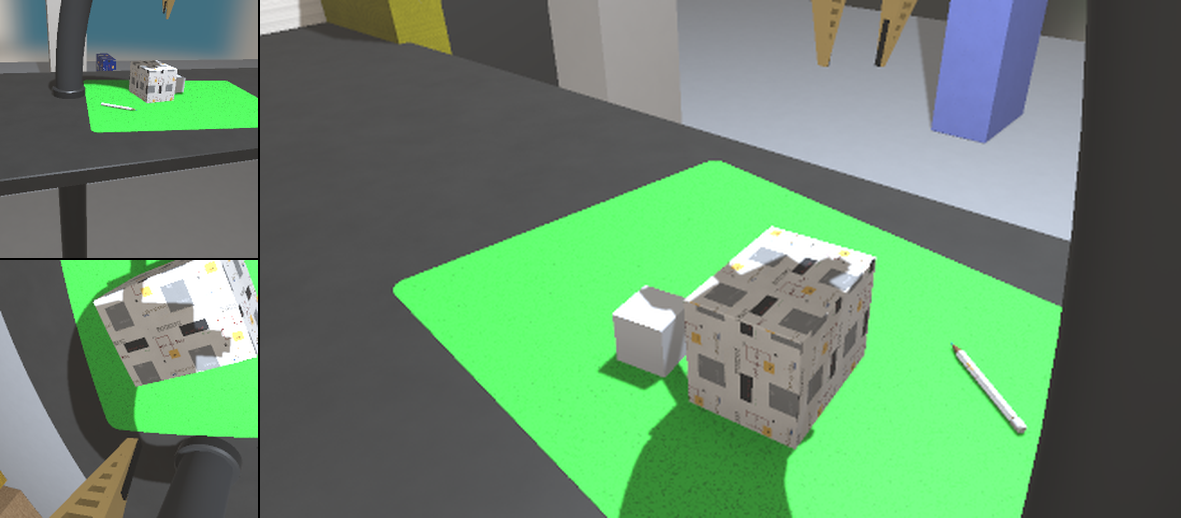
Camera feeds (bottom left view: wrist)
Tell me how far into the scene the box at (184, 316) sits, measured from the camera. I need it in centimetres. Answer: From where the picture was taken, the box at (184, 316) is about 23.7 cm away.
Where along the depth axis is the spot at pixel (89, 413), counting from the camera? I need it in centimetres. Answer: From the look of it, the spot at pixel (89, 413) is 48.2 cm from the camera.
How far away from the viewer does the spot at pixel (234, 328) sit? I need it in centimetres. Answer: Relative to the camera, the spot at pixel (234, 328) sits at a depth of 22.4 cm.
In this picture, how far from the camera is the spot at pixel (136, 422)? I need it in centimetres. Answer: In this image, the depth of the spot at pixel (136, 422) is roughly 44.8 cm.
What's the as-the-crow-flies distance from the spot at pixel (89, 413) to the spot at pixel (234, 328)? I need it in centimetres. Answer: distance from the spot at pixel (89, 413) to the spot at pixel (234, 328) is roughly 30.2 cm
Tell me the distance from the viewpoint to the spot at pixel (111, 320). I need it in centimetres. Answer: The camera depth at the spot at pixel (111, 320) is 26.8 cm.
